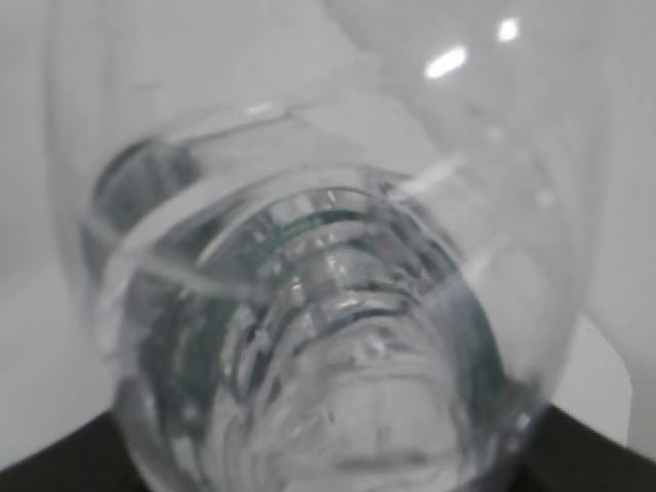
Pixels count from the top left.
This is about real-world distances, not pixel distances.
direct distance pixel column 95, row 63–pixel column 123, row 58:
15 mm.
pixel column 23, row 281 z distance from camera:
216 mm.
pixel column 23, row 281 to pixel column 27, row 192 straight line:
45 mm.
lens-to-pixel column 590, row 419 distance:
416 mm.
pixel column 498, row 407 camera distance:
79 mm.
